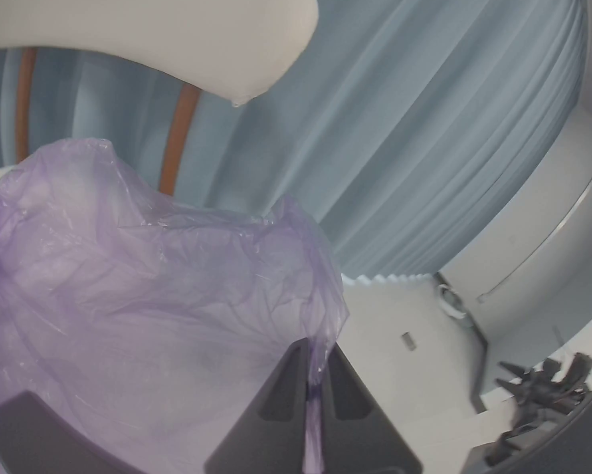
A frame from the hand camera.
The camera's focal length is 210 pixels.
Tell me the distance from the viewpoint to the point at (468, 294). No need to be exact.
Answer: Approximately 67 in.
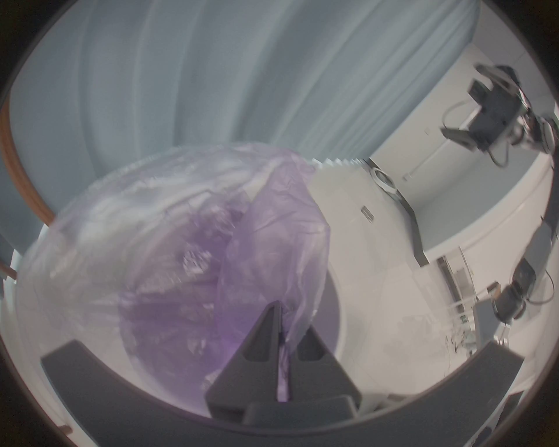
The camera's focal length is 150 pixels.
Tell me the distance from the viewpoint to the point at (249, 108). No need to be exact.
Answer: Approximately 14 in.
